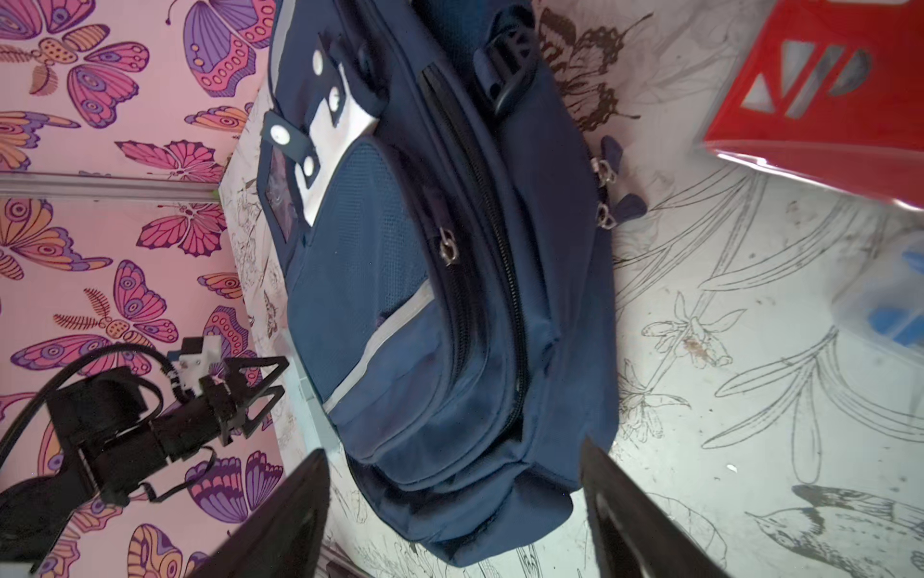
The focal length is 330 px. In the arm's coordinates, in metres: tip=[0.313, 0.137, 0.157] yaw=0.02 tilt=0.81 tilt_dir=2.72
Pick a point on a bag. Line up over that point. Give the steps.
Bag: pixel (428, 183)
Where the gripper would land: (549, 390)
Gap right in the image ≈ -0.064 m
Gap up in the image ≈ 0.084 m
Image right, in the arm's axes = (cos(yaw), sin(yaw)) = (cos(0.02), sin(0.02)) = (1.000, 0.020)
Image up, in the arm's axes = (-sin(yaw), cos(yaw)) = (-0.020, 1.000)
Move = gap right × image right + gap up × image up = -0.064 × (1.000, 0.020) + 0.084 × (-0.020, 1.000) = (-0.066, 0.083) m
Goal = tip + move = (0.313, 0.137) + (-0.066, 0.083) = (0.247, 0.220) m
Distance to move = √((-0.066)² + 0.083²) = 0.106 m
Already lined up (within 0.02 m)? 0.106 ≥ 0.02, so no
